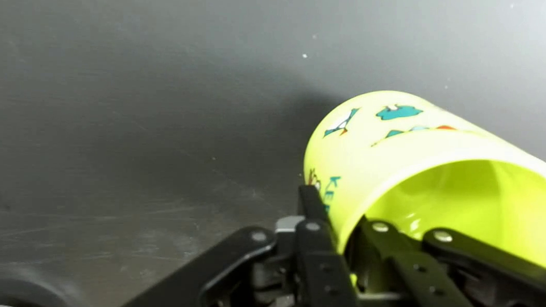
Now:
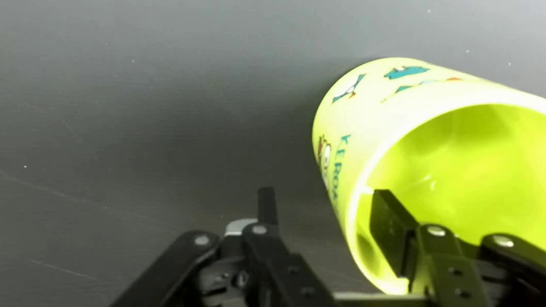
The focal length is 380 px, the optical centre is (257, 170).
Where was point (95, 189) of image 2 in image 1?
out of view
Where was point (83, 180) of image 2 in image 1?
out of view
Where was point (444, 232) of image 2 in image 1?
on the gripper
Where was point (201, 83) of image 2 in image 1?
out of view
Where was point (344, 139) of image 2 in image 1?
moved
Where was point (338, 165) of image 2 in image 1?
moved
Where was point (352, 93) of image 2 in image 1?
moved
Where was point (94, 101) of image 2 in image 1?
out of view
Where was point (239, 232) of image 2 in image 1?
on the gripper
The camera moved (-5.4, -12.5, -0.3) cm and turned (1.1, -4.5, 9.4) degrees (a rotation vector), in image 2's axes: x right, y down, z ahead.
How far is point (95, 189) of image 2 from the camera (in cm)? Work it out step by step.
In image 1: out of view, so can't triangulate
Estimated depth ≈ 23.9 cm
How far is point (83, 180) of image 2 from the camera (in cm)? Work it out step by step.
In image 1: out of view, so can't triangulate
Estimated depth ≈ 23.6 cm
